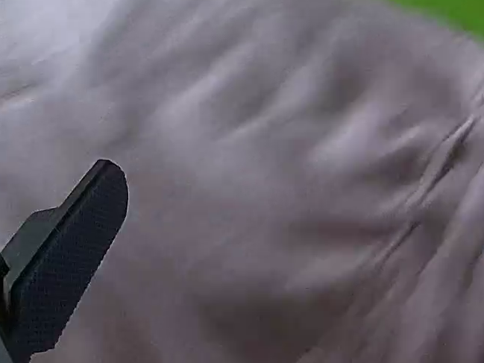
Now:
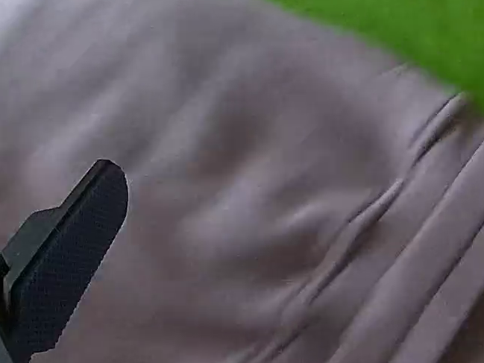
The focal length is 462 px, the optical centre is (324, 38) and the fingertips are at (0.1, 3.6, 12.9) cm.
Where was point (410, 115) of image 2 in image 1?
[476, 69]
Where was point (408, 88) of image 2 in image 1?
[472, 50]
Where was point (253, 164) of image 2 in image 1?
[347, 115]
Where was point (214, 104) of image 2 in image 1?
[314, 71]
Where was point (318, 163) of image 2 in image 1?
[407, 107]
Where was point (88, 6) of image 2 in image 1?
out of view
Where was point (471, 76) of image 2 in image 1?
out of view
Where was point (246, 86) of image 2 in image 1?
[342, 54]
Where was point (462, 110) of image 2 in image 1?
out of view
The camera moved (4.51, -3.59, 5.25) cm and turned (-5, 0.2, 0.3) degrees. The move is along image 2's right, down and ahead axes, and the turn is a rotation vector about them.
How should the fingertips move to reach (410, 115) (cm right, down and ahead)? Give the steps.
Match in image 1: (476, 69)
Lens distortion: small
With the camera's turn undone = (476, 69) rotated by (5, -0.2, -0.3) degrees = (474, 28)
Parallax in y = 28 - 115 = -87 px
Pixels from centre = 28 - 38 = -10 px
Depth = (focal length * move down - pixels from centre * move ahead) / parallax = (462 * (-3.59) - (-10) * 5.25) / (-87) = (-1658.58 - (-52.5)) / (-87) = -1606.08 / (-87) = 18.5 cm
Right of the camera = (x - centre x) * depth / focal length = (410 - 324) * 18.5 / 462 = 3.4 cm
Down from the camera = (y - centre y) * depth / focal length = (115 - 38) * 18.5 / 462 = 3.1 cm
From the fingertips = (right, down, depth) - fingertips = (3.4, 3.1, 18.5) - (0.1, 3.6, 12.9) = (3.3, -0.5, 5.6) cm
Would the fingertips close on that exact spot? no
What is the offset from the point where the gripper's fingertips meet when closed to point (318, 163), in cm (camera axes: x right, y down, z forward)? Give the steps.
Match in image 1: (407, 107)
Lens distortion: small
With the camera's turn undone = (407, 107) rotated by (5, -0.2, -0.3) degrees = (405, 66)
Parallax in y = 66 - 163 = -97 px
Pixels from centre = 66 - 38 = 28 px
Depth = (focal length * move down - pixels from centre * move ahead) / parallax = (462 * (-3.59) - 28 * 5.25) / (-97) = (-1658.58 - 147) / (-97) = -1805.58 / (-97) = 18.6 cm
Right of the camera = (x - centre x) * depth / focal length = (318 - 324) * 18.6 / 462 = -0.2 cm
Down from the camera = (y - centre y) * depth / focal length = (163 - 38) * 18.6 / 462 = 5.0 cm
From the fingertips = (right, down, depth) - fingertips = (-0.2, 5.0, 18.6) - (0.1, 3.6, 12.9) = (-0.3, 1.4, 5.7) cm
Would the fingertips close on that exact spot? no
